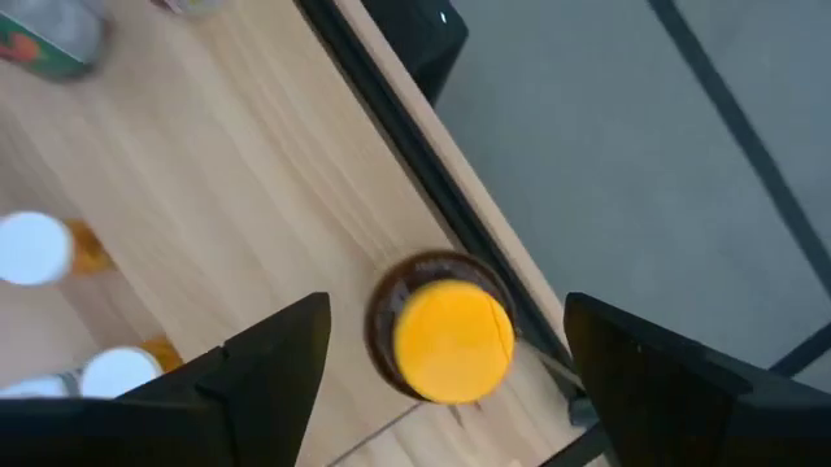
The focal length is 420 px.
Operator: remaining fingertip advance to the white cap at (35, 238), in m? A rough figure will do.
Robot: Approximately 0.15 m
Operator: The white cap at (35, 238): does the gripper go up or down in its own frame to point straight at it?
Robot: Down
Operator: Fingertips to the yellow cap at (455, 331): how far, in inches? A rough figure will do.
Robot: Approximately 2 in
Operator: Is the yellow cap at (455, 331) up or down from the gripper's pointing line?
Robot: Down
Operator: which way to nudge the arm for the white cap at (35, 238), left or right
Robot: Left
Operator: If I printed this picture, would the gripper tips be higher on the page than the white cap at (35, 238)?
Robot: No
